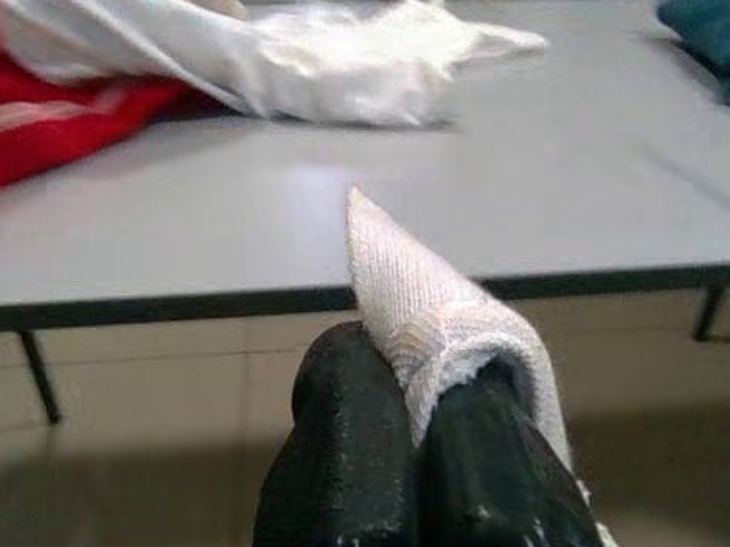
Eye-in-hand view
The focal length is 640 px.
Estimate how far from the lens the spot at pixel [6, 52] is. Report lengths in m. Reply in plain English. The spot at pixel [6, 52] sits 0.412 m from the camera.
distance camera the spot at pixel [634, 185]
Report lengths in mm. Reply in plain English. From where the picture was taken, the spot at pixel [634, 185] is about 382 mm away.
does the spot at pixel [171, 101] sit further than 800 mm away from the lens no
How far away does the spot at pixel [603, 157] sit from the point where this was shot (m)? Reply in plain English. The spot at pixel [603, 157] is at a depth of 0.417 m.
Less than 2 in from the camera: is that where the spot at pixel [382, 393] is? no
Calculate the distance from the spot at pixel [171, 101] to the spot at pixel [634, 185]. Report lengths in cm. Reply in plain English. Taking depth into account, the spot at pixel [171, 101] and the spot at pixel [634, 185] are 32.4 cm apart.
